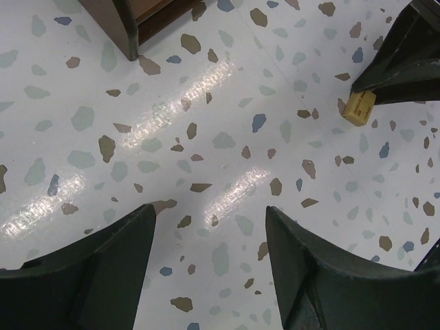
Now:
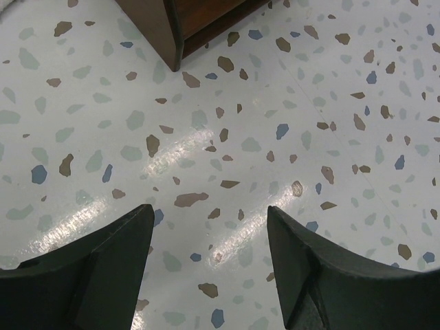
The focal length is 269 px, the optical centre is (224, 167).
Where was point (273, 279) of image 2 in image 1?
[251, 285]
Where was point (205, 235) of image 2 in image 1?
[176, 246]
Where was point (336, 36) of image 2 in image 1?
[320, 6]
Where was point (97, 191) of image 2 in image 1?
[43, 208]
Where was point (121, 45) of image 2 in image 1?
[55, 21]
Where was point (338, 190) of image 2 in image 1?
[320, 184]
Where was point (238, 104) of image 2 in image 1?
[208, 93]
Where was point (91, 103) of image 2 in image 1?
[24, 99]
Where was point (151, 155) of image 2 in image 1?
[106, 160]
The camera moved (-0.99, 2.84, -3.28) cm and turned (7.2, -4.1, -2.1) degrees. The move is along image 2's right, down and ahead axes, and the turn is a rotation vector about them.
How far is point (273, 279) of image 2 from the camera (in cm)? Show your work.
Same point in image 1: (251, 285)
Lens distortion: small
With the camera's turn undone = (251, 285) rotated by (-7.2, 4.1, 2.1) degrees = (268, 331)
Disparity in y = 331 − 279 = 52 px
Pixels from centre = 331 − 167 = 164 px
Depth = (focal length × move down − pixels from centre × move ahead) ÷ disparity = (269 × 2.84 − 164 × (-3.28)) ÷ 52 = (763.96 − (-537.92)) ÷ 52 = 1301.88 ÷ 52 = 25.0 cm
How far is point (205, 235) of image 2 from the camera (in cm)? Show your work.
Same point in image 1: (176, 246)
Lens distortion: small
With the camera's turn undone = (176, 246) rotated by (-7.2, 4.1, 2.1) degrees = (190, 282)
Disparity in y = 282 − 235 = 47 px
Pixels from centre = 282 − 167 = 115 px
Depth = (focal length × move down − pixels from centre × move ahead) ÷ disparity = (269 × 2.84 − 115 × (-3.28)) ÷ 47 = (763.96 − (-377.2)) ÷ 47 = 1141.16 ÷ 47 = 24.3 cm
